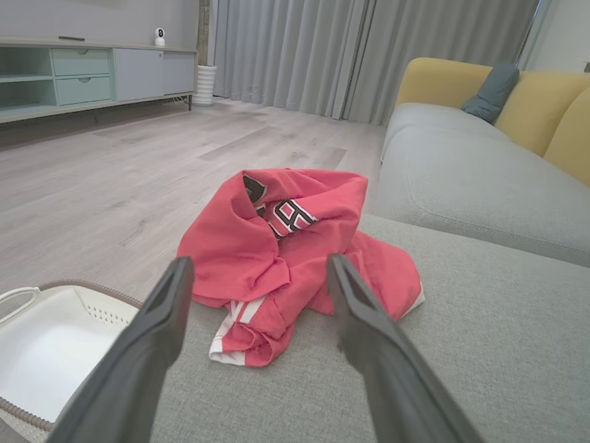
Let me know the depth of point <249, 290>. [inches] 10.7
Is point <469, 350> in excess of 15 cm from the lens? Yes
